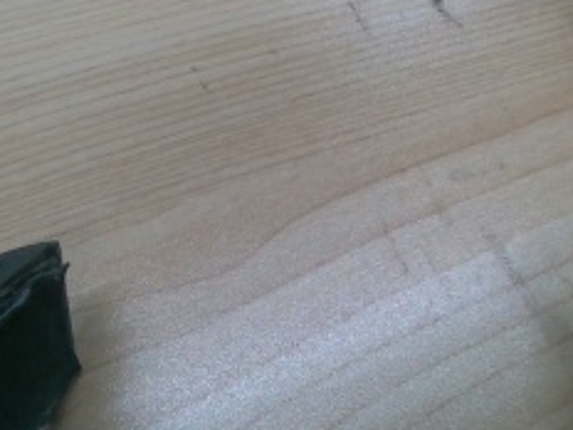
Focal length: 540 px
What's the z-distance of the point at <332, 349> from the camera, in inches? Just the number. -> 3.8
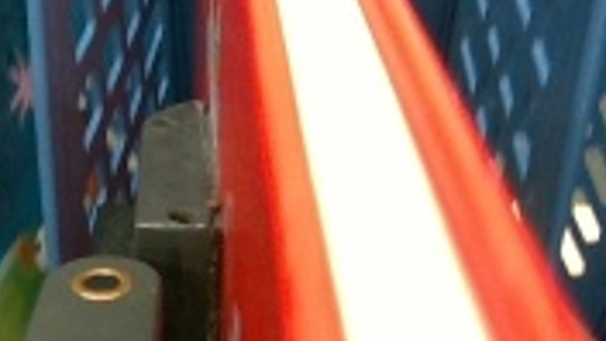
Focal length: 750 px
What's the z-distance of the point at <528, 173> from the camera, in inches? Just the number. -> 5.5
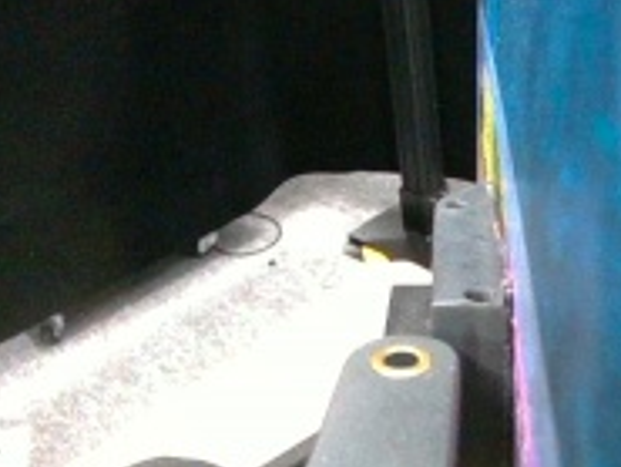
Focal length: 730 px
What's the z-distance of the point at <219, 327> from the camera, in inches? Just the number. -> 67.5
